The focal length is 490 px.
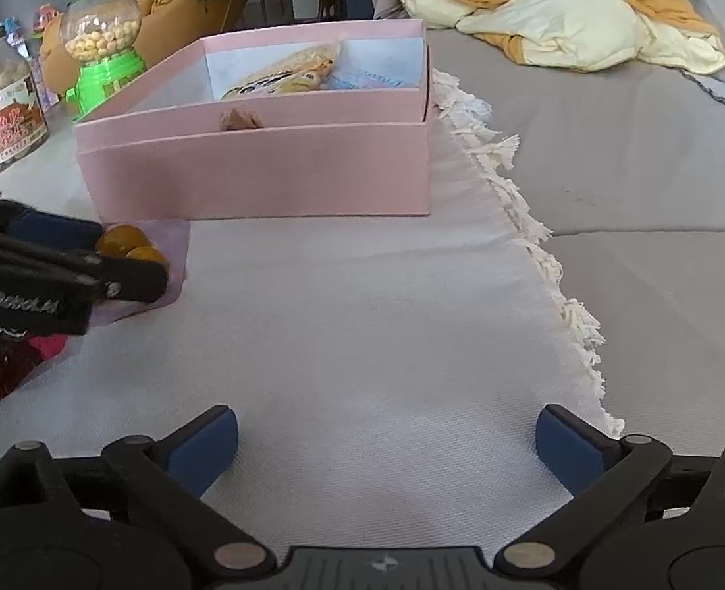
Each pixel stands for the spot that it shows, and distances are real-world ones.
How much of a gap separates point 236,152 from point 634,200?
1.220 feet

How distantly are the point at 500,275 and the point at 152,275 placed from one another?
0.486 feet

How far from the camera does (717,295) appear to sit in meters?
0.29

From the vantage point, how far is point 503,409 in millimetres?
158

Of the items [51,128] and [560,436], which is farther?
[51,128]

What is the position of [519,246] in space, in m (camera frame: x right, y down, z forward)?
(0.074, -0.023, 0.223)

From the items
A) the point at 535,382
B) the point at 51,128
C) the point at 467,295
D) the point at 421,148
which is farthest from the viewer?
the point at 51,128

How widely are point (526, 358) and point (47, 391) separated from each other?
19.6cm

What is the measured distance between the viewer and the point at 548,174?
18.03 inches

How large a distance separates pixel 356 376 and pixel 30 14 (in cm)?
357.8

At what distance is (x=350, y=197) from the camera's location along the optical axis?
24.4 centimetres

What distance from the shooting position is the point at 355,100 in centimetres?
21.2

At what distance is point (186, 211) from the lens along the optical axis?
0.853 feet

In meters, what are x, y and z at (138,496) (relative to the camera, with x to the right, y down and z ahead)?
(-0.036, 0.032, 0.068)

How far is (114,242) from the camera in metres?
0.22

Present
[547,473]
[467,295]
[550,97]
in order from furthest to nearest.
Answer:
[550,97] > [467,295] > [547,473]

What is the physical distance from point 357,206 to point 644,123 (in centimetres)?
47.7

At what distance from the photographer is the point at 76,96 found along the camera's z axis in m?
0.41

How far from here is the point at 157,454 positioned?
93mm

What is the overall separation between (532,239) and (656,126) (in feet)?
1.46

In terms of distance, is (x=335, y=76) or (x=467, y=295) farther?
(x=335, y=76)

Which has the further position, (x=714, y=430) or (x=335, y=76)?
(x=335, y=76)

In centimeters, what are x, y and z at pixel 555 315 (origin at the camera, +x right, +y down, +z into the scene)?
(7.8, 0.8, 18.9)
